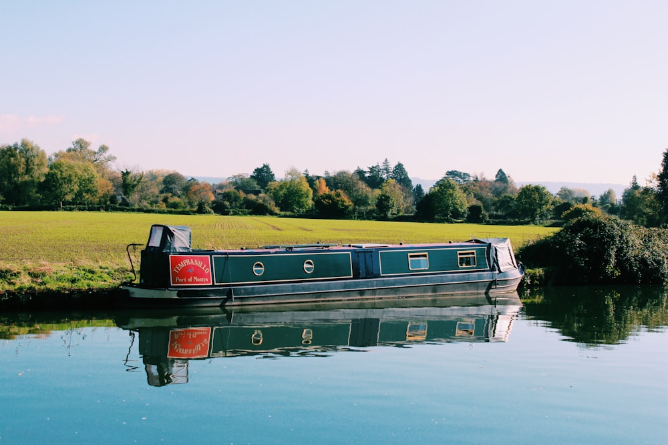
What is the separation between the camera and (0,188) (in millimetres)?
79938

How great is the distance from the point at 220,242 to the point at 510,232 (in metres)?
29.4

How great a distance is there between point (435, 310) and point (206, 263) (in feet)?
21.2

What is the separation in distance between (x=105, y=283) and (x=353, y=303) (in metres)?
6.94

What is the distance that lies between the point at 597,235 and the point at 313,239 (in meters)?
16.8

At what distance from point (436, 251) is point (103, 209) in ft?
205

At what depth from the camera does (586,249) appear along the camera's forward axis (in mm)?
24906

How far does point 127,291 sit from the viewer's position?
16.1 metres

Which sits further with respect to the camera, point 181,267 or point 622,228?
point 622,228

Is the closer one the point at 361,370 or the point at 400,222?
the point at 361,370

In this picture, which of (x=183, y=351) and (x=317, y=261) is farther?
(x=317, y=261)

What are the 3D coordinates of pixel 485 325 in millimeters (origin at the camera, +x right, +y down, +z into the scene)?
(3792, 2567, 15750)

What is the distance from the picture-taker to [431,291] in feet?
64.1

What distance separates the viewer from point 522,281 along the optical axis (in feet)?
77.5

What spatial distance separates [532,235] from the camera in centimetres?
4781

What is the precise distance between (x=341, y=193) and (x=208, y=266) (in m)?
61.8

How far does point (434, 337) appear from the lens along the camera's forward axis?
14023mm

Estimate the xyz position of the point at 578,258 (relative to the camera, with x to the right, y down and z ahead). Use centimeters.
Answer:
(956, 141, 2464)

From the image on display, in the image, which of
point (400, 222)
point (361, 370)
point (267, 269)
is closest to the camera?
point (361, 370)

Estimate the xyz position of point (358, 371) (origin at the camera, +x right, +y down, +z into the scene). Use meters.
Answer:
(0.42, 2.59, 10.95)

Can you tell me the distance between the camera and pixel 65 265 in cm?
1877

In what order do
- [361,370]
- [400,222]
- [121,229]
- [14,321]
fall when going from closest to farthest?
[361,370] → [14,321] → [121,229] → [400,222]

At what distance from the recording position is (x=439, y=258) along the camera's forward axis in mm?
19953
